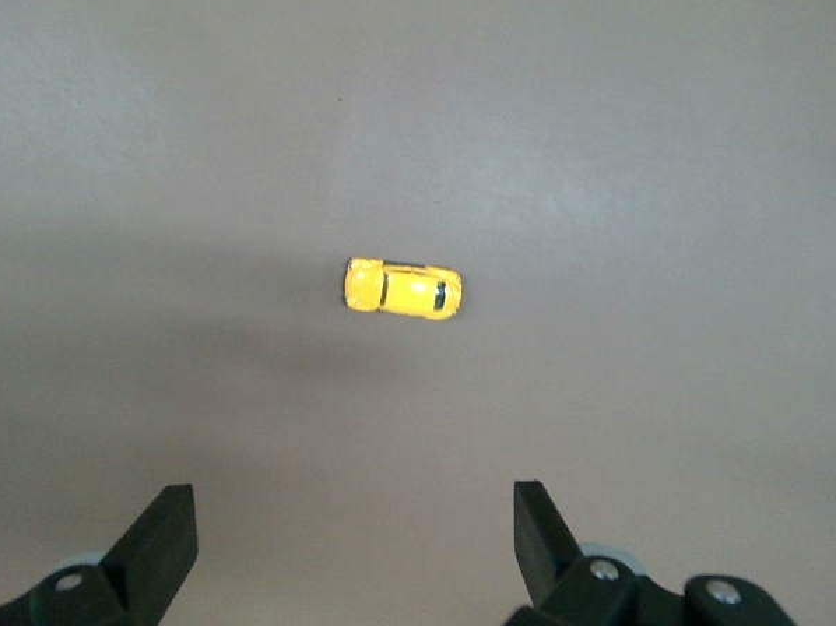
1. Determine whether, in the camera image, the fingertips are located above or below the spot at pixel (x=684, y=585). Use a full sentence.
In the camera image, the fingertips are above the spot at pixel (x=684, y=585).
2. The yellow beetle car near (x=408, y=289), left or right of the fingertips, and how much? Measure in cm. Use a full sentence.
The side-to-side move that centers the gripper on the yellow beetle car near (x=408, y=289) is 2.8 cm to the right.
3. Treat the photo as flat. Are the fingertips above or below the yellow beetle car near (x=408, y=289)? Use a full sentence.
In the photo, the fingertips are below the yellow beetle car near (x=408, y=289).
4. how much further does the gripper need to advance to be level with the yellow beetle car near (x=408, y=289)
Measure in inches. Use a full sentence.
Along where the gripper points, the separation between its tips and the yellow beetle car near (x=408, y=289) is 12.2 in.
